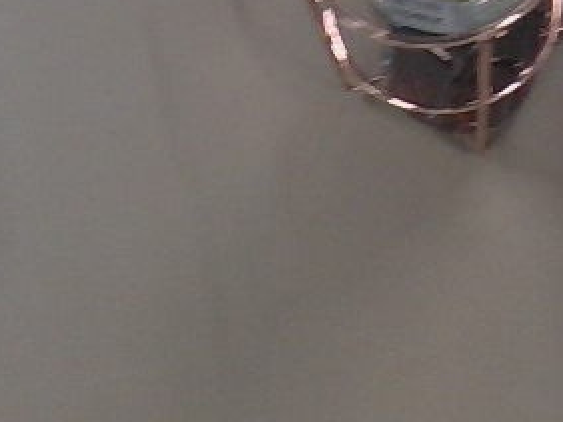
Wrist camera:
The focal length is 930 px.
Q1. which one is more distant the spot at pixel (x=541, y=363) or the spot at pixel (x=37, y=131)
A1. I'd go with the spot at pixel (x=37, y=131).

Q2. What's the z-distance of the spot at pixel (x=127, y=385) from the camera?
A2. 0.408 m.

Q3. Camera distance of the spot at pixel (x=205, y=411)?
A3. Somewhere near 0.396 m.

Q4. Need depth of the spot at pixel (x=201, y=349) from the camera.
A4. Close to 0.403 m.

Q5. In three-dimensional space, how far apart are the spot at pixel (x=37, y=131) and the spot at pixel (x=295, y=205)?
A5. That's roughly 0.132 m.

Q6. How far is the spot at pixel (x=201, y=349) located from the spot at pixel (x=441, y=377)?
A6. About 0.104 m, straight-line.

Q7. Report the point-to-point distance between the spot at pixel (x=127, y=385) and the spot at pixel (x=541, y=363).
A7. I'd say 0.177 m.

